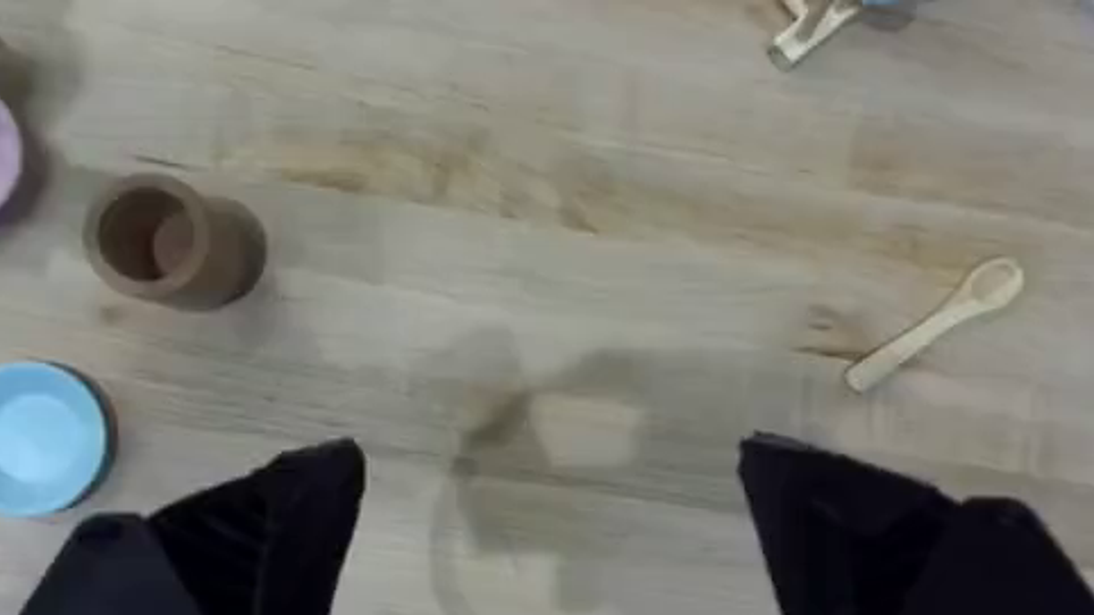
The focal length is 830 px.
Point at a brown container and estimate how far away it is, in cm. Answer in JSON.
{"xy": [169, 239], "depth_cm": 42.2}
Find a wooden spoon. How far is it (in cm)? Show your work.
Pixel: (992, 284)
Edge pixels: (847, 382), (1020, 266)
Size in pixels = √((1020 − 847)² + (382 − 266)²) = 208 px
True size ≈ 11.3 cm
Depth = focal length × true size / size in pixels = 830 × 11.3 / 208 = 45.1 cm
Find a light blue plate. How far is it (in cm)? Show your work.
Pixel: (28, 450)
Edge pixels: (28, 361), (28, 516)
Size in pixels = 516 − 361 = 155 px
True size ≈ 7.9 cm
Depth = focal length × true size / size in pixels = 830 × 7.9 / 155 = 42.3 cm
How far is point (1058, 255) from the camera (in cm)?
44.9
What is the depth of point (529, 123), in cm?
44.2
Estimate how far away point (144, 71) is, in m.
0.437
